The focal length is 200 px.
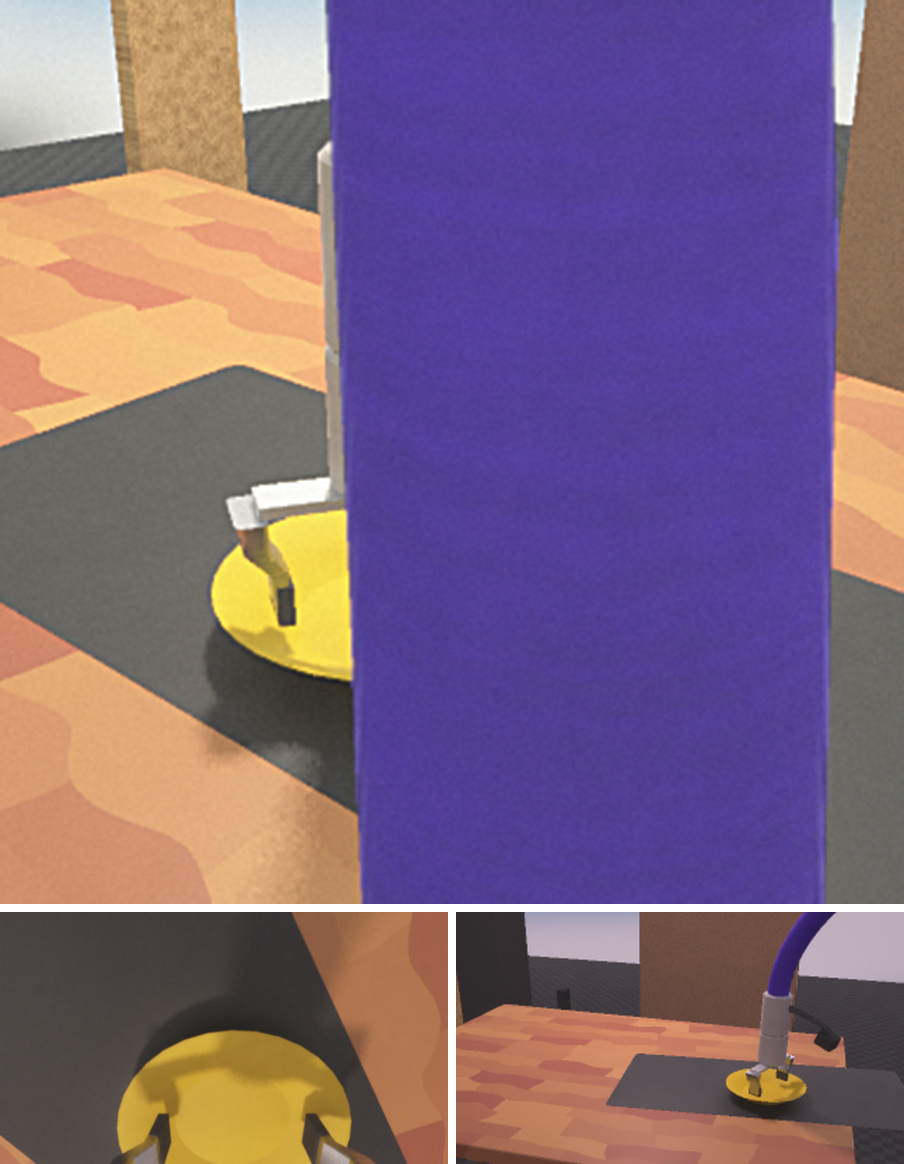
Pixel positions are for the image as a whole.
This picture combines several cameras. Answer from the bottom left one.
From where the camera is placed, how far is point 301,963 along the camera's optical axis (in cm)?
12.2

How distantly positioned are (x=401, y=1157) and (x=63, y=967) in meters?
0.302

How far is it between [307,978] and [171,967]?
87mm

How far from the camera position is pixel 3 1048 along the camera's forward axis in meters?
0.139

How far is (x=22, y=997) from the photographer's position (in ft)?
0.419

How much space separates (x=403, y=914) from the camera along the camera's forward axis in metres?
0.115

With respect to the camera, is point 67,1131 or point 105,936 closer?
point 105,936

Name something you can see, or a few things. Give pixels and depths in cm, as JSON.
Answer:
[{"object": "plate", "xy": [234, 1099], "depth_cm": 14.8}]

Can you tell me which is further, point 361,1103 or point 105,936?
point 361,1103

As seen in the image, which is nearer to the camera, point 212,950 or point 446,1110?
point 212,950

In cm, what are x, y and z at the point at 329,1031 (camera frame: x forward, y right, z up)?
(13.6, 7.3, 0.5)

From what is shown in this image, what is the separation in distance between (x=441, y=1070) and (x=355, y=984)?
0.332 feet

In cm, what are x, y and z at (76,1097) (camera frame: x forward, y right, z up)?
(15.2, -11.4, -4.6)

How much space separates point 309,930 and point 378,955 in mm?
47

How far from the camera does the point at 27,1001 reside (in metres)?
0.129

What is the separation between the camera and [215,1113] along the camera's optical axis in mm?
152

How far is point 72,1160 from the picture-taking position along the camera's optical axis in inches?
6.74

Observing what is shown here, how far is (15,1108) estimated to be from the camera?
15.4 cm
